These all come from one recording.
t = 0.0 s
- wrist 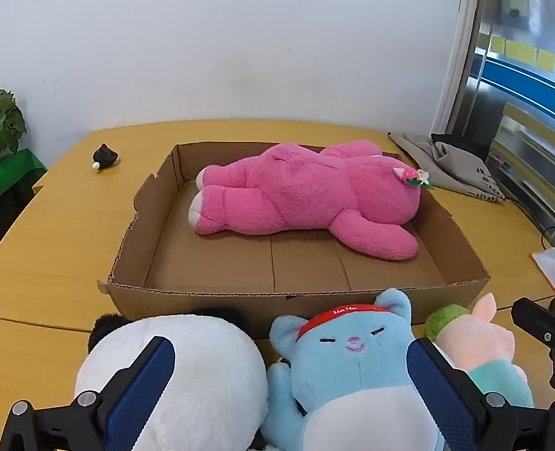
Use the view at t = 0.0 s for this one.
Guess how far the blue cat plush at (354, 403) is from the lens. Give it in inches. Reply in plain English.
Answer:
Its depth is about 6.1 inches.
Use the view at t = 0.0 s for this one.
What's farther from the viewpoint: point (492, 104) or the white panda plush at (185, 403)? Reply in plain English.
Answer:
Probably point (492, 104).
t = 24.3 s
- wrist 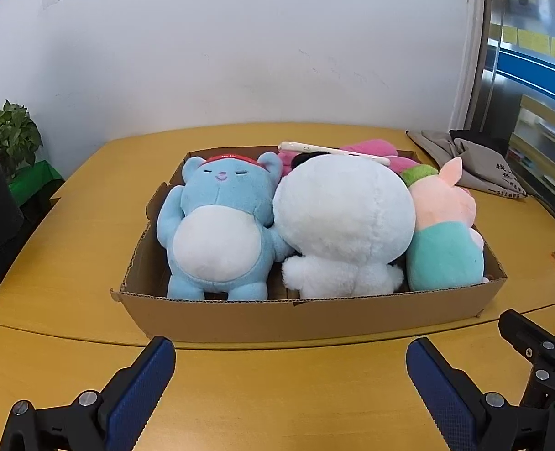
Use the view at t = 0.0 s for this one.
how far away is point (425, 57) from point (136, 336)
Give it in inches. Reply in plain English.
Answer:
My estimate is 43.8 inches.
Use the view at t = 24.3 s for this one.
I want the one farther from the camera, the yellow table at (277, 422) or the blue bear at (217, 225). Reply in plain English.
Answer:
the blue bear
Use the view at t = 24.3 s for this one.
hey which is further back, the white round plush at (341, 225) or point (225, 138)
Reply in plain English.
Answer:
Point (225, 138) is the farther one.
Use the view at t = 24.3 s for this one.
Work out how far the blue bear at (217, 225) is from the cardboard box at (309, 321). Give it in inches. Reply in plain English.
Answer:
I'd say 5.3 inches.
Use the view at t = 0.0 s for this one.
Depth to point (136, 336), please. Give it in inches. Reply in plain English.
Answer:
6.6 inches or so.
